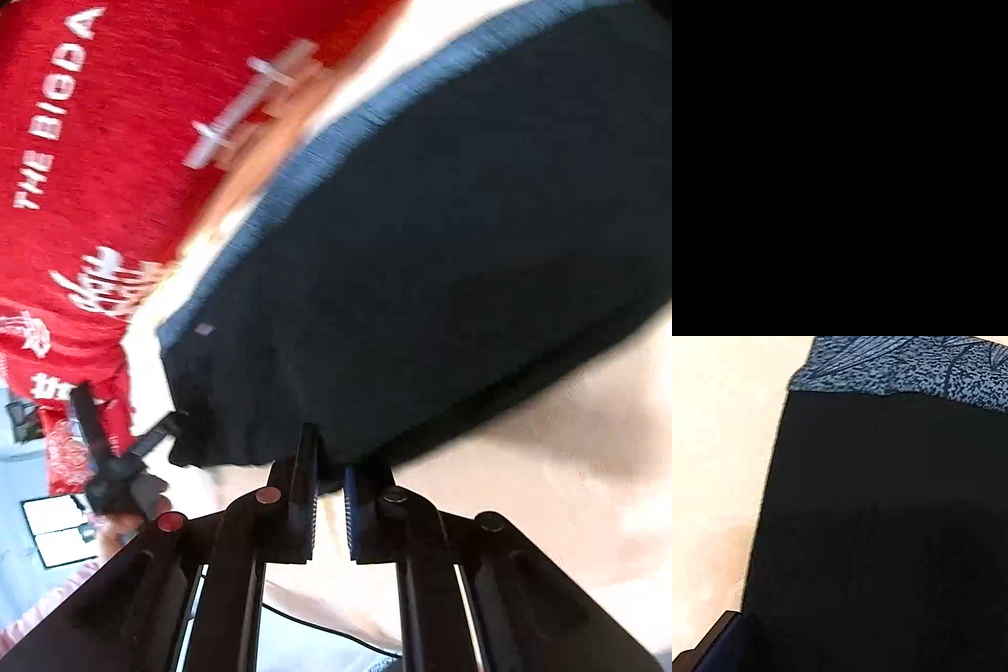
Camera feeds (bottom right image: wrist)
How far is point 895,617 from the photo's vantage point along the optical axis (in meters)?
0.111

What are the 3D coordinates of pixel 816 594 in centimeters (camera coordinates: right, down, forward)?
(-0.9, 3.2, 11.9)

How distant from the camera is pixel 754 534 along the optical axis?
12.7cm

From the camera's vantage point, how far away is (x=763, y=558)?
12.6cm

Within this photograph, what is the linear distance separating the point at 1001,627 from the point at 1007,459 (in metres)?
0.062

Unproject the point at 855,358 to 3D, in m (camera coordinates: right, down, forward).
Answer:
(0.005, -0.063, 0.140)

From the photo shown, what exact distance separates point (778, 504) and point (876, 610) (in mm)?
54

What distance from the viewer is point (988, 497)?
0.115 m

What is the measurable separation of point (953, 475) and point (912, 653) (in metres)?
0.065

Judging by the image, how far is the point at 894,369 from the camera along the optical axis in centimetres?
13.5

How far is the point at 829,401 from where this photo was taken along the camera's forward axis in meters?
0.139

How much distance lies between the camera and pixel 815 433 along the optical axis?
13.6 centimetres

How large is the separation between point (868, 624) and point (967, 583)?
37 mm

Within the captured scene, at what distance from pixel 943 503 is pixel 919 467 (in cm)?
1.7

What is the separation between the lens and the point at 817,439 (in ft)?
0.445

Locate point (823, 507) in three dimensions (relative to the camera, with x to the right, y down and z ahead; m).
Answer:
(-0.006, 0.001, 0.128)

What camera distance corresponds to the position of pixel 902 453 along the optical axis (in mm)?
127

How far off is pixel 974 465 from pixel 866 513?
0.144 feet
